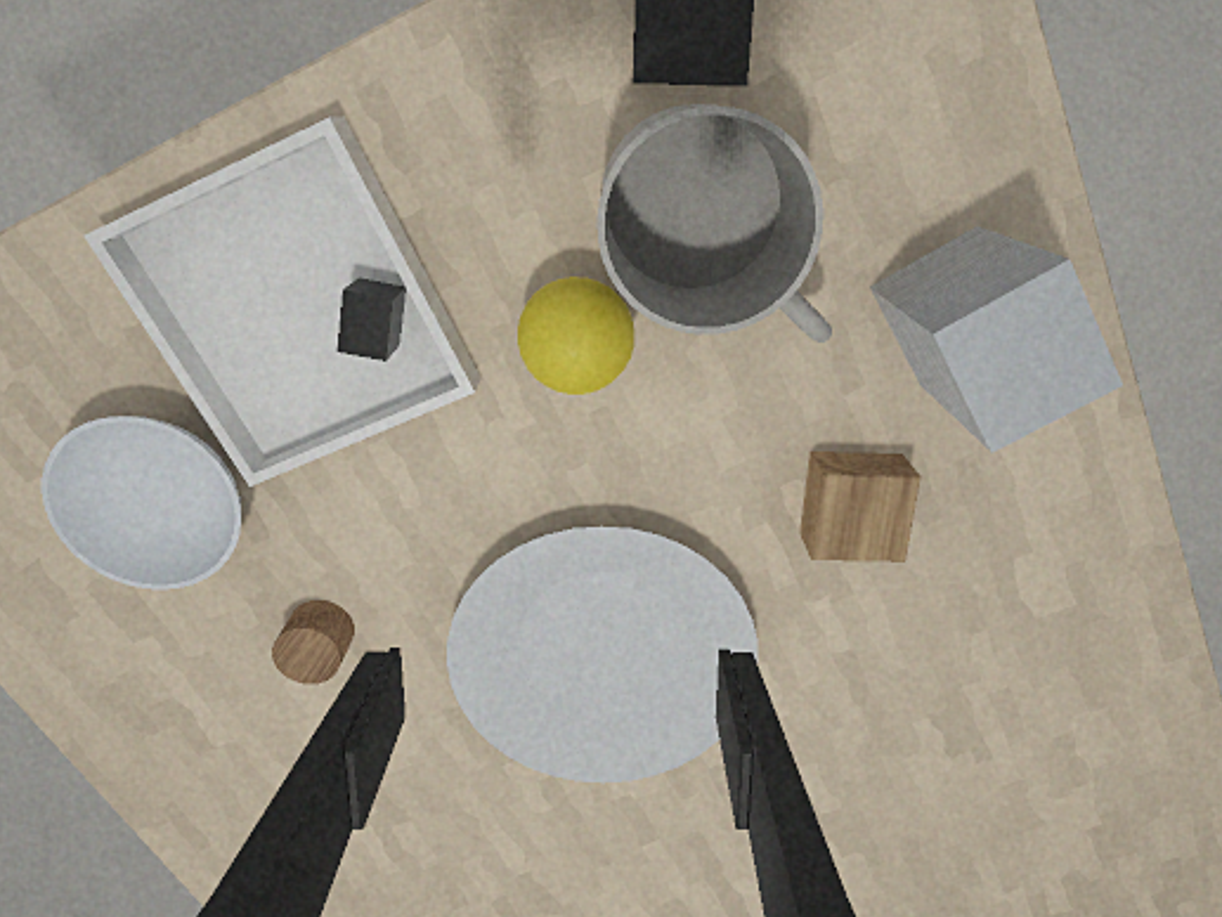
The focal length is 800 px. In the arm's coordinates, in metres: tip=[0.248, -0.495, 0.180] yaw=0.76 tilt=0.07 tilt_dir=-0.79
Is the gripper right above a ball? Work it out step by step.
Ball: pixel (575, 336)
Where the gripper would land: (590, 355)
Gap right in the picture ≈ -0.007 m
Gap up in the picture ≈ 0.008 m
Picture right, in the arm's axes = (cos(yaw), sin(yaw)) = (cos(0.76), sin(0.76)) = (0.725, 0.689)
Picture up, in the arm's axes = (-sin(yaw), cos(yaw)) = (-0.689, 0.725)
Move = gap right × picture right + gap up × picture up = -0.007 × (0.725, 0.689) + 0.008 × (-0.689, 0.725) = (-0.011, 0.001) m
Target = tip + move = (0.248, -0.495) + (-0.011, 0.001) = (0.237, -0.494) m
Distance to move = √((-0.011)² + 0.001²) = 0.011 m
Lined up (within 0.02 m)? 0.011 < 0.02, so yes
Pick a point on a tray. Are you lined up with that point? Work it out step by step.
Tray: pixel (275, 296)
Where the gripper would land: (590, 355)
Gap right in the picture ≈ -0.160 m
Gap up in the picture ≈ 0.013 m
Picture right, in the arm's axes = (cos(yaw), sin(yaw)) = (cos(0.76), sin(0.76)) = (0.725, 0.689)
Picture up, in the arm's axes = (-sin(yaw), cos(yaw)) = (-0.689, 0.725)
Move = gap right × picture right + gap up × picture up = -0.160 × (0.725, 0.689) + 0.013 × (-0.689, 0.725) = (-0.125, -0.101) m
Target = tip + move = (0.248, -0.495) + (-0.125, -0.101) = (0.123, -0.596) m
Distance to move = √((-0.125)² + (-0.101)²) = 0.161 m
Lined up (within 0.02 m)? 0.161 ≥ 0.02, so no
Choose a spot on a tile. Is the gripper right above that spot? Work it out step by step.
Tile: pixel (693, 20)
Where the gripper would land: (590, 355)
Gap right in the picture ≈ 0.046 m
Gap up in the picture ≈ 0.141 m
Picture right, in the arm's axes = (cos(yaw), sin(yaw)) = (cos(0.76), sin(0.76)) = (0.725, 0.689)
Picture up, in the arm's axes = (-sin(yaw), cos(yaw)) = (-0.689, 0.725)
Move = gap right × picture right + gap up × picture up = 0.046 × (0.725, 0.689) + 0.141 × (-0.689, 0.725) = (-0.064, 0.134) m
Target = tip + move = (0.248, -0.495) + (-0.064, 0.134) = (0.184, -0.361) m
Distance to move = √((-0.064)² + 0.134²) = 0.148 m
Lined up (within 0.02 m)? 0.148 ≥ 0.02, so no
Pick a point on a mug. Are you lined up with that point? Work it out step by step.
Mug: pixel (712, 220)
Where the gripper would land: (590, 355)
Gap right in the picture ≈ 0.058 m
Gap up in the picture ≈ 0.052 m
Picture right, in the arm's axes = (cos(yaw), sin(yaw)) = (cos(0.76), sin(0.76)) = (0.725, 0.689)
Picture up, in the arm's axes = (-sin(yaw), cos(yaw)) = (-0.689, 0.725)
Move = gap right × picture right + gap up × picture up = 0.058 × (0.725, 0.689) + 0.052 × (-0.689, 0.725) = (0.006, 0.078) m
Target = tip + move = (0.248, -0.495) + (0.006, 0.078) = (0.254, -0.417) m
Distance to move = √(0.006² + 0.078²) = 0.078 m
Lined up (within 0.02 m)? 0.078 ≥ 0.02, so no
